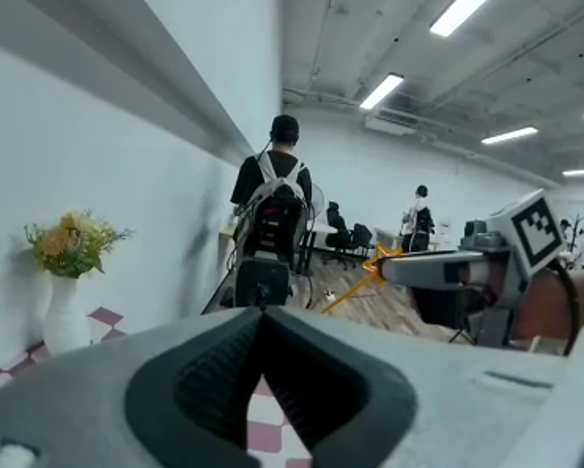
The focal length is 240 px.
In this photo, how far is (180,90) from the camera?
70.1 cm

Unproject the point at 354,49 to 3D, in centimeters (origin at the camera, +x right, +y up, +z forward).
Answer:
(91.6, 241.2, 260.0)

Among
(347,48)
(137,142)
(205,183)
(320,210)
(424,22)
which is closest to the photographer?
(137,142)

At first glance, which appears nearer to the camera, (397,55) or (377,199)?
(397,55)

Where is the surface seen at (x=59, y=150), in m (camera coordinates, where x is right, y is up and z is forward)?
(-0.468, 0.152, 0.329)

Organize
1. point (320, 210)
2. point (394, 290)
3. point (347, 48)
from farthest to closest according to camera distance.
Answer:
point (320, 210) → point (394, 290) → point (347, 48)

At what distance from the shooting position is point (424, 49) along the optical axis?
7.740ft

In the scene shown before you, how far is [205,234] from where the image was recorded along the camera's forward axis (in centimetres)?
156.4

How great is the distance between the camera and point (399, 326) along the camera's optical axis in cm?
260.8

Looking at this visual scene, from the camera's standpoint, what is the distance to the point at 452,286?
212mm

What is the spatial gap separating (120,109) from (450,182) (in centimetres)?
578.2

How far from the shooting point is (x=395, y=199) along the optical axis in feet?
15.34

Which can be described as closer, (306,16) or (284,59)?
(306,16)

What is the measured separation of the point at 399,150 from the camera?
4539 mm

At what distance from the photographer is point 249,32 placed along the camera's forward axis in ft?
3.10

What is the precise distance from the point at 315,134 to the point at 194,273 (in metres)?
3.84

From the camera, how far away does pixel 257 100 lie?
159.9 cm

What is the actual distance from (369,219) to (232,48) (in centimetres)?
434.3

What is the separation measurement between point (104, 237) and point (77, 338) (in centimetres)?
22.9

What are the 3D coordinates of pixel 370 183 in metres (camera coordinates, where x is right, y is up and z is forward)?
(1.575, 0.969, 4.606)

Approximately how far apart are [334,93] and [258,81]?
10.059ft

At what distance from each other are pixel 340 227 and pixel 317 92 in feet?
8.19
